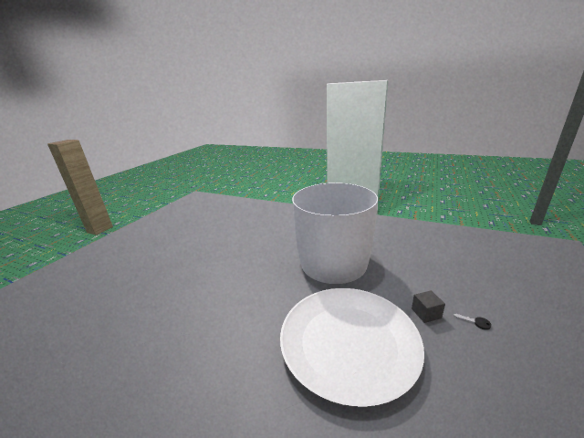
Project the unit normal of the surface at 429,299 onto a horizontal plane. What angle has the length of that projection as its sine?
0°
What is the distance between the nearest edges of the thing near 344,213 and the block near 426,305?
0.091m
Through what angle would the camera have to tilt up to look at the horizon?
27°
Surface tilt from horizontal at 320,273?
82°
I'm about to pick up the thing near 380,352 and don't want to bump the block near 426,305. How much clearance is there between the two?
0.025m
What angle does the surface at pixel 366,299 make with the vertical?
62°
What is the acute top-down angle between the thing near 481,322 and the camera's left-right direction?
39°
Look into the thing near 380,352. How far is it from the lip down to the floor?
0.013m
